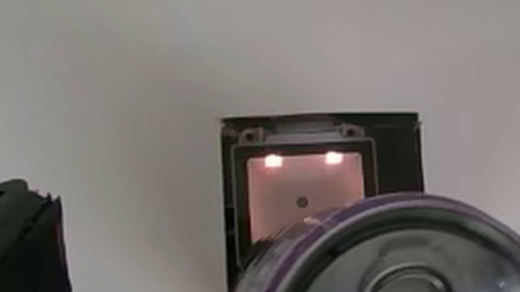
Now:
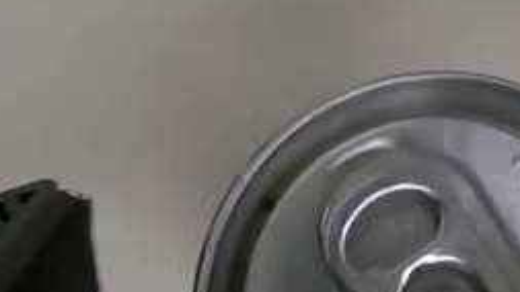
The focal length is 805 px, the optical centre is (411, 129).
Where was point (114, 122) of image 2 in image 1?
out of view
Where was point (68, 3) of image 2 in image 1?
out of view
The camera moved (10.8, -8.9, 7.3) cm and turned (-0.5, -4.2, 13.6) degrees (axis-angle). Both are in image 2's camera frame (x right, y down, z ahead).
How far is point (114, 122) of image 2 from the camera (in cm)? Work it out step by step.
In image 1: out of view, so can't triangulate
Depth ≈ 23.3 cm
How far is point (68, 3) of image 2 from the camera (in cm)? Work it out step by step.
In image 1: out of view, so can't triangulate
Depth ≈ 23.6 cm
